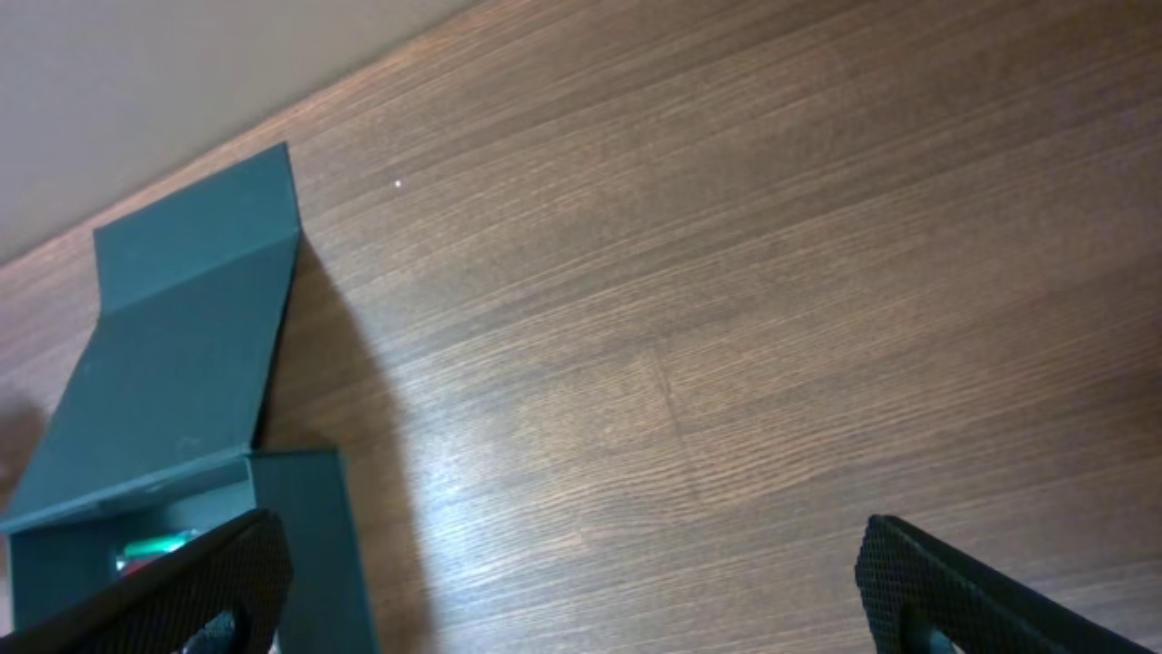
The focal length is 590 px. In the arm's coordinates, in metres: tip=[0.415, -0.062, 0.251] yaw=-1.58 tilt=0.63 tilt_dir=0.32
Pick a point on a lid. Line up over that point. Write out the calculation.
Lid: pixel (155, 416)
Where the gripper would land: (681, 456)
Offset right in the image ≈ -0.331 m
Offset up in the image ≈ 0.021 m
Image right, in the arm's axes = (cos(yaw), sin(yaw)) = (cos(-1.58), sin(-1.58)) = (-0.009, -1.000)
Image up, in the arm's axes = (-sin(yaw), cos(yaw)) = (1.000, -0.009)
Move = offset right × image right + offset up × image up = -0.331 × (-0.009, -1.000) + 0.021 × (1.000, -0.009) = (0.024, 0.331) m
Target = tip + move = (0.415, -0.062) + (0.024, 0.331) = (0.439, 0.269) m
Length of the move = √(0.024² + 0.331²) = 0.332 m
Lined up to begin with (within 0.02 m)? 0.332 ≥ 0.02, so no
